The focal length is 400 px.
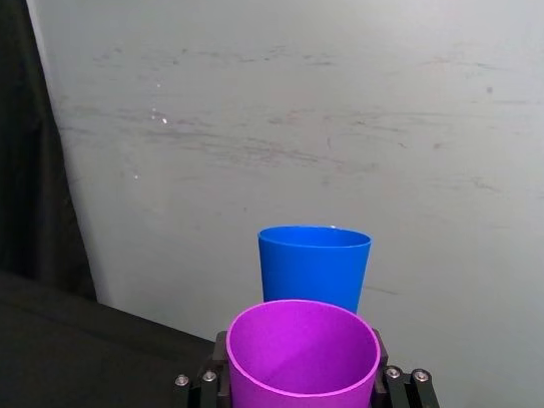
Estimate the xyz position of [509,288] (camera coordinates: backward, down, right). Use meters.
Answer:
(-0.514, 0.111, 0.312)

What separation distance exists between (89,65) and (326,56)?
466 mm

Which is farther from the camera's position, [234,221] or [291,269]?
[234,221]

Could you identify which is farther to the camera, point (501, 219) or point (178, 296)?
point (178, 296)

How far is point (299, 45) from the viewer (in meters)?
0.55

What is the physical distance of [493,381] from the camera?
1.836 feet

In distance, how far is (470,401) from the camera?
1.921 feet

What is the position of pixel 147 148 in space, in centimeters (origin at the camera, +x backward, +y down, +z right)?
(-73.6, -10.2, -23.1)

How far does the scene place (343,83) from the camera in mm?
539

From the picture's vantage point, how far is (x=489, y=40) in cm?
45.1

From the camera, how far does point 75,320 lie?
0.44 m

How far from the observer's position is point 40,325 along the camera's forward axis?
0.43 m

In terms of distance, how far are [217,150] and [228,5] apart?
219 mm

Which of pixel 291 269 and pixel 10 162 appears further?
pixel 10 162

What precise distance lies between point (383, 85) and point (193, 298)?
21.22 inches

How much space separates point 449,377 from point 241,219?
1.347 feet

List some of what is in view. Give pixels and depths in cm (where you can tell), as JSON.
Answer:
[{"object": "purple cup", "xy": [302, 373]}, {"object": "blue cup", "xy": [312, 263], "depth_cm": 21.5}]

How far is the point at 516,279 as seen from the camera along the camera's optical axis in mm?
507
